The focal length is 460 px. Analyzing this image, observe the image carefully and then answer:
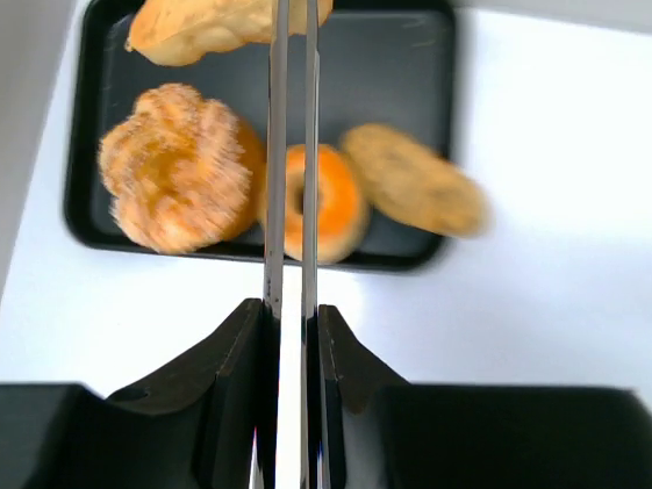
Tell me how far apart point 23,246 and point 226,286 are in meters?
0.209

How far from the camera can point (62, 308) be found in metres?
0.419

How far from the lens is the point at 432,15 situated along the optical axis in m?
0.383

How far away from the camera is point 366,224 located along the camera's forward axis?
38.6 cm

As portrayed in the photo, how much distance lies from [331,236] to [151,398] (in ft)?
0.914

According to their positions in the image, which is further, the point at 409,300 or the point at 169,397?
the point at 409,300

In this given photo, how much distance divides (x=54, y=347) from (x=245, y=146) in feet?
0.895

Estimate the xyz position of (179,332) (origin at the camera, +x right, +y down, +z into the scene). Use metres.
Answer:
(-0.132, 0.079, 0.403)

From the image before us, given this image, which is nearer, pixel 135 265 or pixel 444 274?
pixel 444 274

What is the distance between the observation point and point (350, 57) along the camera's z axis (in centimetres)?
39.8

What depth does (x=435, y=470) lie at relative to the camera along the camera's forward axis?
30 mm

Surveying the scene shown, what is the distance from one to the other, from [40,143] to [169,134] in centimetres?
18.9

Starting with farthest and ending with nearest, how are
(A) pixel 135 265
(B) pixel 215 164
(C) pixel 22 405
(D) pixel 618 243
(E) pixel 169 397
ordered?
(A) pixel 135 265
(D) pixel 618 243
(B) pixel 215 164
(E) pixel 169 397
(C) pixel 22 405

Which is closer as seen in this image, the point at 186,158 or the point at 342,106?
the point at 186,158

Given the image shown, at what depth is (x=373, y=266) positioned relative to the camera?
0.370m

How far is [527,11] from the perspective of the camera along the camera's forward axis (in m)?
0.375

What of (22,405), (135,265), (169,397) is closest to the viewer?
(22,405)

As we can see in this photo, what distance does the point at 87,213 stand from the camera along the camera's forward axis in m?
0.413

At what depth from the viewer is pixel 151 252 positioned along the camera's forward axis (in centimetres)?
40.2

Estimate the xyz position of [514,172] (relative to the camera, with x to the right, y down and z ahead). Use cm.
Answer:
(15.2, -5.8, 37.6)

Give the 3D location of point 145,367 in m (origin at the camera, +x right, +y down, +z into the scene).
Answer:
(-0.164, 0.112, 0.405)

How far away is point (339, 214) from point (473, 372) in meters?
0.169

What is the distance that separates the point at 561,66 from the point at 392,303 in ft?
0.768
